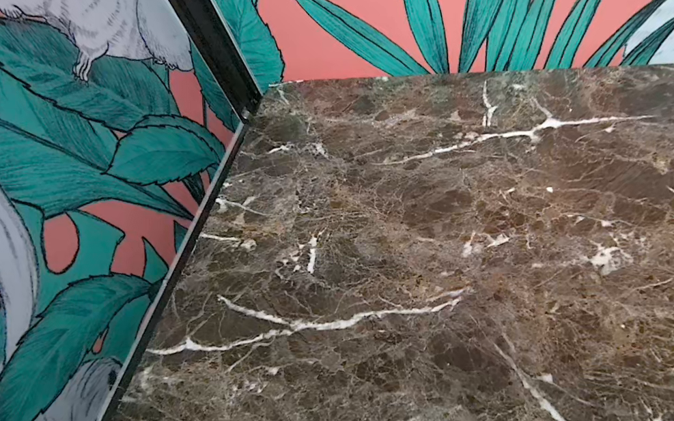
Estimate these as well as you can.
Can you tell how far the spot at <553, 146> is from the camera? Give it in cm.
43.7 cm
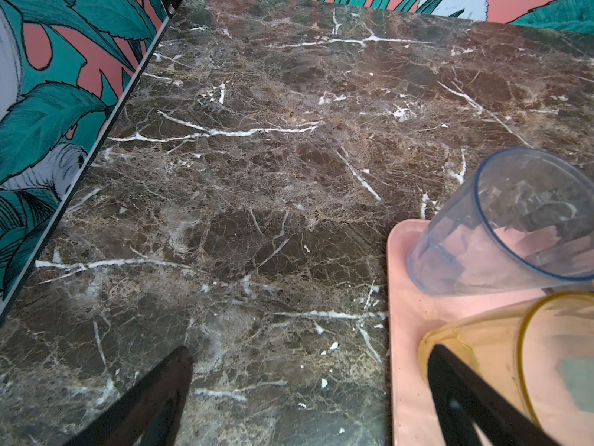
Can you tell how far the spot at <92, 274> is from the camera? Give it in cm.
27.7 cm
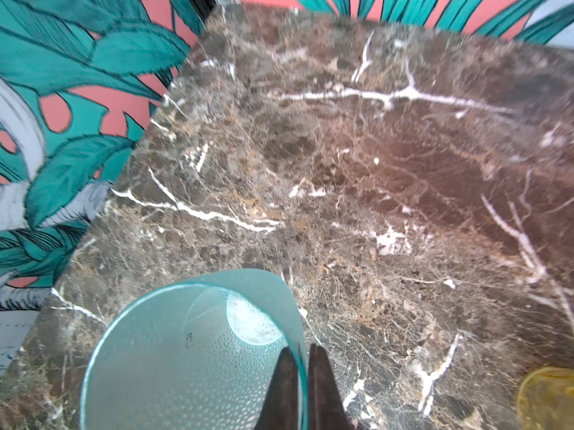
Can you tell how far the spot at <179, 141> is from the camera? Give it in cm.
37.3 cm
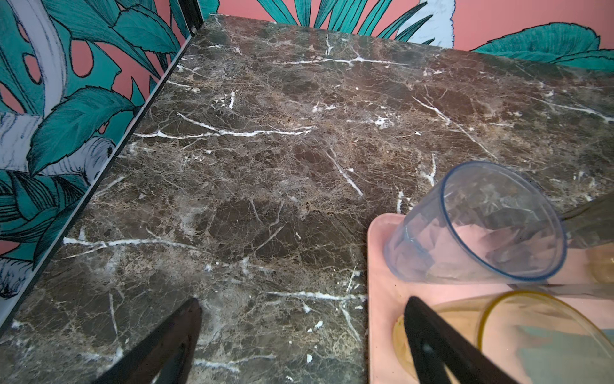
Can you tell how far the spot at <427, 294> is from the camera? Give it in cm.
25.5 cm
